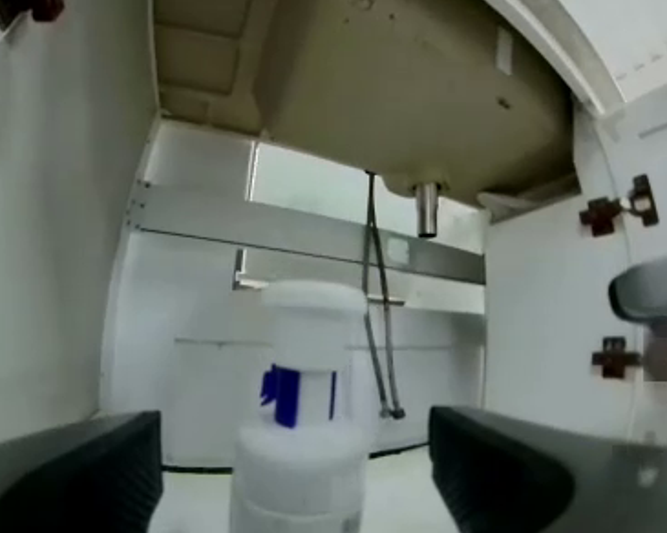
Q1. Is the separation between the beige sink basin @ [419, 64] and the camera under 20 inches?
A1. Yes.

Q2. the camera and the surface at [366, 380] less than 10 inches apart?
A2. No.

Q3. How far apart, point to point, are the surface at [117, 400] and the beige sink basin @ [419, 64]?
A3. That's roughly 25.7 inches.

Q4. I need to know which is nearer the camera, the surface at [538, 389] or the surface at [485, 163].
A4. The surface at [538, 389] is nearer the lens.

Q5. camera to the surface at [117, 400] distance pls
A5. 13.9 inches, roughly.

